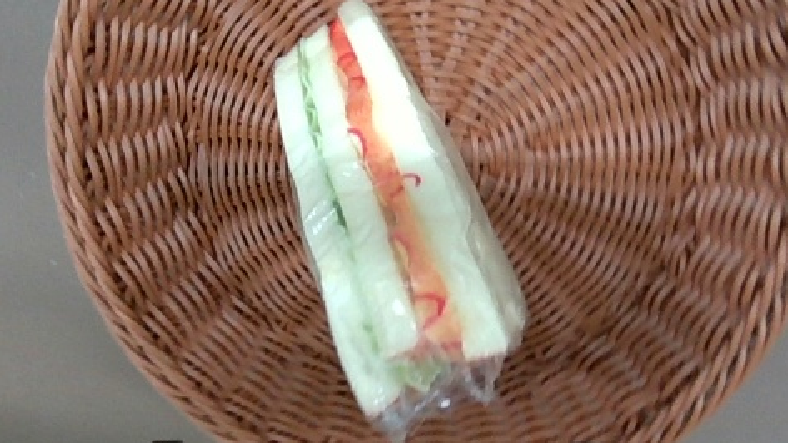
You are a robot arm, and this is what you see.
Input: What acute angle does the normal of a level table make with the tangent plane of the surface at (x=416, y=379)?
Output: 74°
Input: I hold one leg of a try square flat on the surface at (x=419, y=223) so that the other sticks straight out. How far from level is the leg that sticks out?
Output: 46°
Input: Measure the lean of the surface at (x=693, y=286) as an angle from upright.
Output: 30°
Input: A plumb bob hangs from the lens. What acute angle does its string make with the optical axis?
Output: 15°
